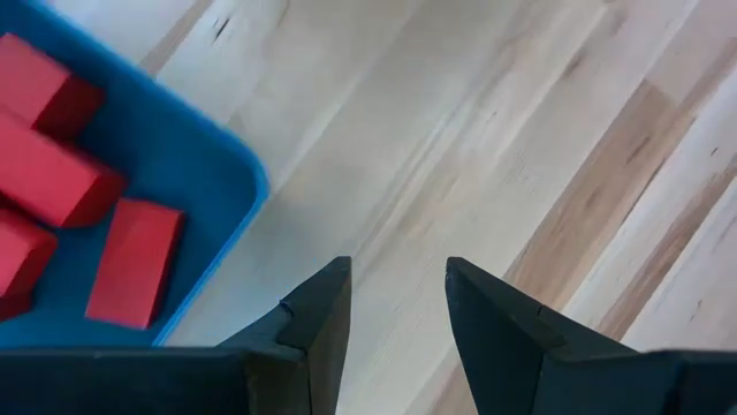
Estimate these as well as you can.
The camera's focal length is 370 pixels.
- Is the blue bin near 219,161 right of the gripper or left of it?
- Left.
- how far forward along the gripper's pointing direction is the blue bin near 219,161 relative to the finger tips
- 0.099 m.
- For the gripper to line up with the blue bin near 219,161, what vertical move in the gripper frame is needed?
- Up: 0.012 m.
